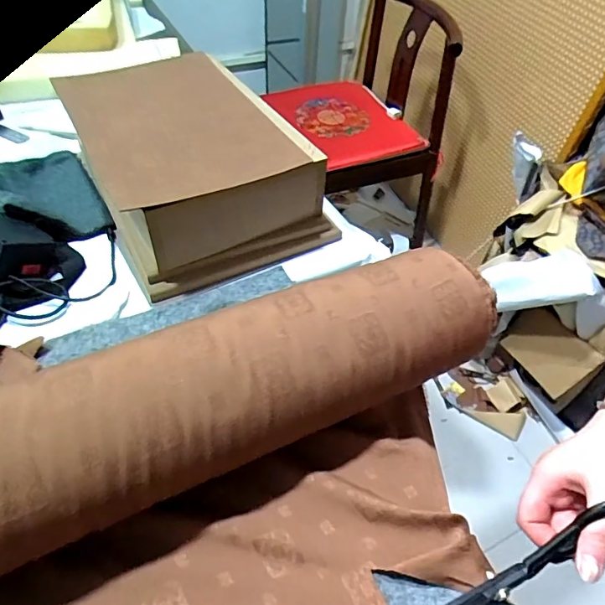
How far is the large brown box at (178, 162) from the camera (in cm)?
60.7
